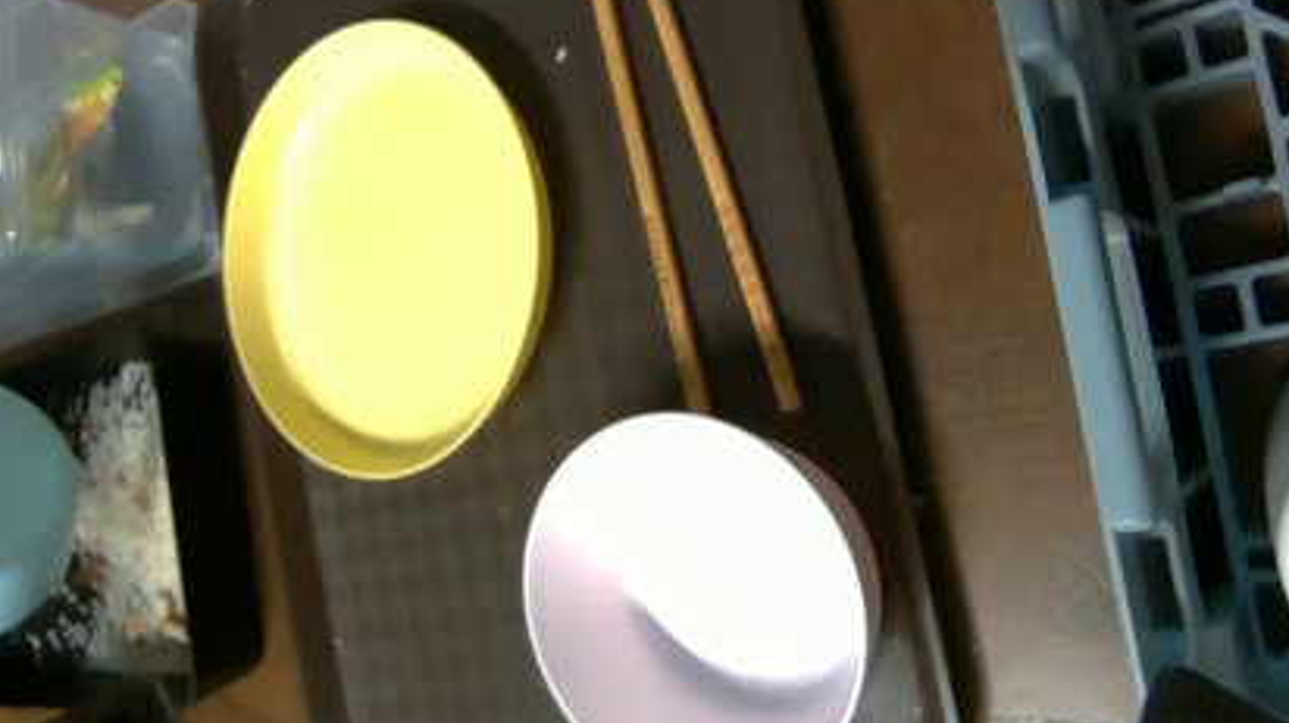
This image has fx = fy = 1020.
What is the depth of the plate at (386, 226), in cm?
41.1
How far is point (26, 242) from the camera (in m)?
0.421
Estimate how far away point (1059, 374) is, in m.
0.291
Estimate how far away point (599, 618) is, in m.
0.351
